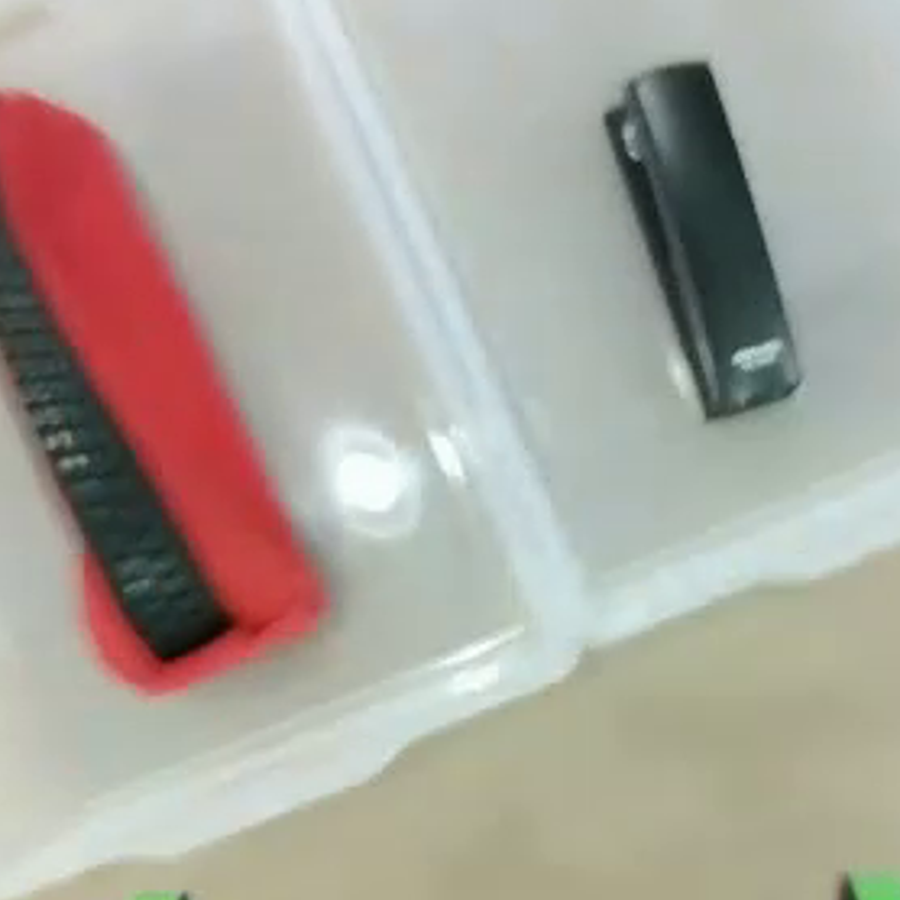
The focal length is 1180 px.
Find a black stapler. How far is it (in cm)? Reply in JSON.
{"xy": [675, 147], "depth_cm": 35.6}
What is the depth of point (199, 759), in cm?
41.6
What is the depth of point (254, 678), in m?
0.416
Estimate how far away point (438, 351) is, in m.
0.343
